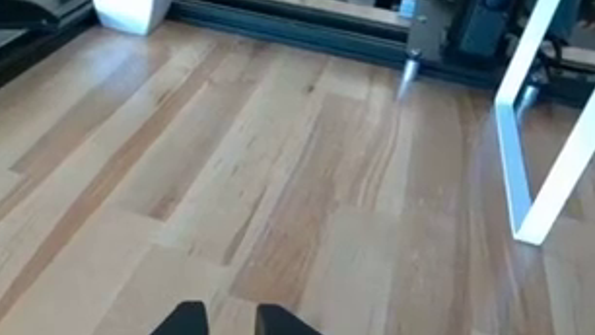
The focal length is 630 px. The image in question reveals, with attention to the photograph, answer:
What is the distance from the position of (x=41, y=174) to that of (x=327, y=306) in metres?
0.206

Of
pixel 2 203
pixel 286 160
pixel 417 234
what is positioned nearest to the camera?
pixel 2 203

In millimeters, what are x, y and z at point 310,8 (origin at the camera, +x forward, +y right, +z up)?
(722, 10, 172)

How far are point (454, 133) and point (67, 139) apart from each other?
32.0 centimetres

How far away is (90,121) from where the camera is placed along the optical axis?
47.0cm

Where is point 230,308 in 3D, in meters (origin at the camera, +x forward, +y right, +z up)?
(0.327, -0.035, -0.074)

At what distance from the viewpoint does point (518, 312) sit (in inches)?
14.68

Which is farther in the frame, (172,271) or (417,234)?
(417,234)

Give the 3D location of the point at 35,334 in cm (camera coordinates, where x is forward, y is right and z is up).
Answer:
(28.3, -12.6, -8.0)

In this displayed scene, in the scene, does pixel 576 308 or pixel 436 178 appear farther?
pixel 436 178

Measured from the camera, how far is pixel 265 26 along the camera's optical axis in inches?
26.64

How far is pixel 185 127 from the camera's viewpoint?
0.489 m

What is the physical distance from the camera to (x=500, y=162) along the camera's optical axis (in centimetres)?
53.4

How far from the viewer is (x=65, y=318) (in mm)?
296

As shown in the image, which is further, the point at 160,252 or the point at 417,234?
the point at 417,234

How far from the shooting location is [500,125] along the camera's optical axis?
586 millimetres

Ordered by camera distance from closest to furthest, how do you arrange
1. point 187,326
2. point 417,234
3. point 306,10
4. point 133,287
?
point 187,326 → point 133,287 → point 417,234 → point 306,10

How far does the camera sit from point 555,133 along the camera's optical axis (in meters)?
0.599

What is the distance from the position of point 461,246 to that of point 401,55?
0.291 metres

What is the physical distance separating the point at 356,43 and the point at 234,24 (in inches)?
5.04

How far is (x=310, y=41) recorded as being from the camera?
675 mm

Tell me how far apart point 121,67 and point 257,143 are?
165 mm

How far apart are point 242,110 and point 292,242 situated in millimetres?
178
